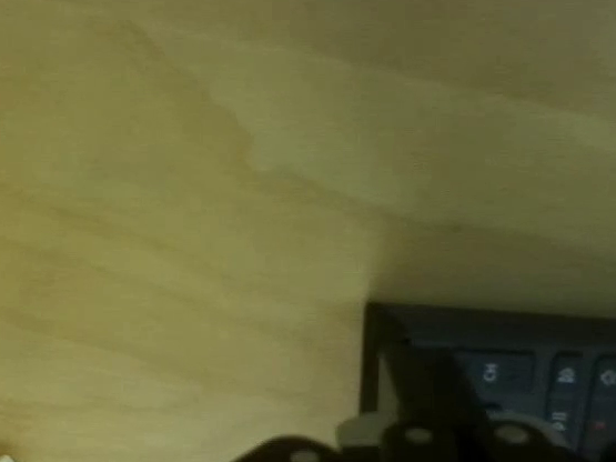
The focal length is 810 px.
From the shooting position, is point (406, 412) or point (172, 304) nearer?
point (406, 412)

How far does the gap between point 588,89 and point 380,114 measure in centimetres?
4.5

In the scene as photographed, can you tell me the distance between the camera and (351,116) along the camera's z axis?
18.6 cm

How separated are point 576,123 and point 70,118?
4.47 inches

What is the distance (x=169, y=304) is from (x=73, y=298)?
0.024m

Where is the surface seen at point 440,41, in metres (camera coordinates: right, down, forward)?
(0.028, -0.040, 0.180)

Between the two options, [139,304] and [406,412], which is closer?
[406,412]

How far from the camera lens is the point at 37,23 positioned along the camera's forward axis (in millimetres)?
180

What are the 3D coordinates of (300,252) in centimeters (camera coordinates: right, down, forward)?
(-0.2, 0.5, 19.7)

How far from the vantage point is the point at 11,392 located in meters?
0.212

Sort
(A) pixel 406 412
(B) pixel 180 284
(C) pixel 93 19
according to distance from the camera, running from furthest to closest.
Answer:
(B) pixel 180 284, (C) pixel 93 19, (A) pixel 406 412

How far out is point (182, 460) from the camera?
0.218 metres

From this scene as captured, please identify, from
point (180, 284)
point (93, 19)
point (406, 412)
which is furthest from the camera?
point (180, 284)

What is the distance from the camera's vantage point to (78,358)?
20.8 centimetres

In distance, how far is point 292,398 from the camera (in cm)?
21.1

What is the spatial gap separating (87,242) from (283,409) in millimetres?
67

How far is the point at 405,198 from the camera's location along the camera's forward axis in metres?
0.192

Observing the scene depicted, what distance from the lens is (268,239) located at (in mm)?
196

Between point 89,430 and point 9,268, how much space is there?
50 millimetres

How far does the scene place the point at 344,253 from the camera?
0.197 meters

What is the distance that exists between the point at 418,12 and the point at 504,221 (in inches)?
2.04

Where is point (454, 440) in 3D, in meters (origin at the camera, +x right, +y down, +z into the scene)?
(0.023, 0.033, 0.127)

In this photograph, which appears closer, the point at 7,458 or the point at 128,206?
the point at 128,206
